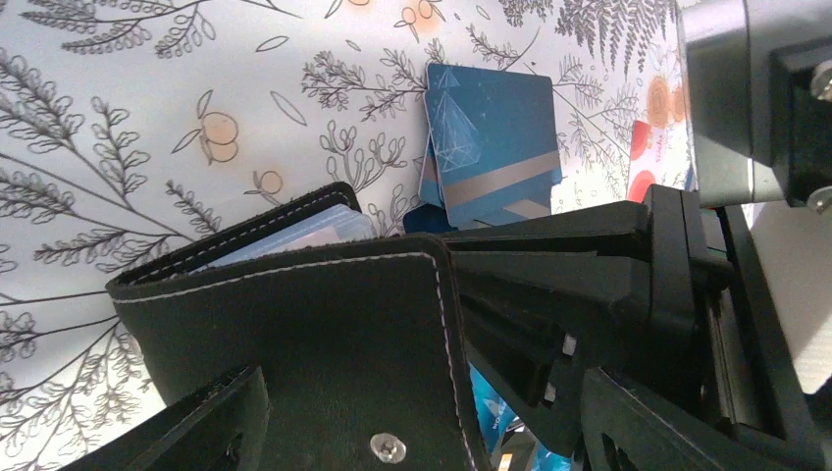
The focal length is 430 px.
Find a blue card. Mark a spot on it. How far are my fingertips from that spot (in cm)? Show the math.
Where the fingertips would meet: at (426, 387), depth ≈ 9.5 cm
Blue card: at (490, 118), depth ≈ 18.6 cm
Forward = object depth - fingertip depth = 18.6 - 9.5 = 9.1 cm
Right of the fingertips ≈ 3.0 cm
Down from the fingertips ≈ -8.5 cm
Distance = sqrt(forward^2 + right^2 + down^2) = sqrt(9.1^2 + 3.0^2 + (-8.5)^2) = 12.8 cm
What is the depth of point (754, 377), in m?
0.084
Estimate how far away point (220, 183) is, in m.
0.119
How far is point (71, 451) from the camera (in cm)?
10.3
